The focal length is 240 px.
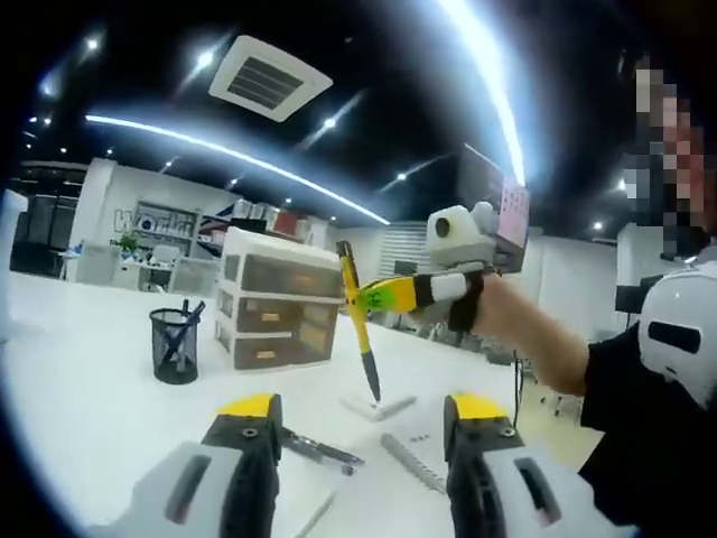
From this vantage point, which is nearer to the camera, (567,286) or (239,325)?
(239,325)

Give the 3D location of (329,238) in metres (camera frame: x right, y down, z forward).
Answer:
(-0.939, -1.293, 6.470)

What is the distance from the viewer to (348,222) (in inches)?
241.19

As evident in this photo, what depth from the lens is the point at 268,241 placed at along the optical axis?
36.8 centimetres

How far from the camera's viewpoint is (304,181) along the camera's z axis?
398.5cm

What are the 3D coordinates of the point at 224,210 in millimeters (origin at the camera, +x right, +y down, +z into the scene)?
(-3169, -1697, 4536)

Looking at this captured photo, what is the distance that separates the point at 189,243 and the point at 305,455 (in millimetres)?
5160

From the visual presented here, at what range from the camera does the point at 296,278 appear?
1.355 ft

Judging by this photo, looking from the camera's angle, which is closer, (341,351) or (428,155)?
(341,351)

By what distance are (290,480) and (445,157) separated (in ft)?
11.339

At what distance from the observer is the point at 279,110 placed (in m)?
1.768

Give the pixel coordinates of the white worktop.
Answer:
(77, 370)

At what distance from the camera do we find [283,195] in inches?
196.58

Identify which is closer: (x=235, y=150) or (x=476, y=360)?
(x=476, y=360)

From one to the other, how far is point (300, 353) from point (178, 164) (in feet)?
16.996

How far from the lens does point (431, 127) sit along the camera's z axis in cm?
220.6

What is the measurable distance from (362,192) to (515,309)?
461.0 cm

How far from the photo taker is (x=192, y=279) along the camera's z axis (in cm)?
164.6

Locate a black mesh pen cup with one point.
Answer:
(174,344)
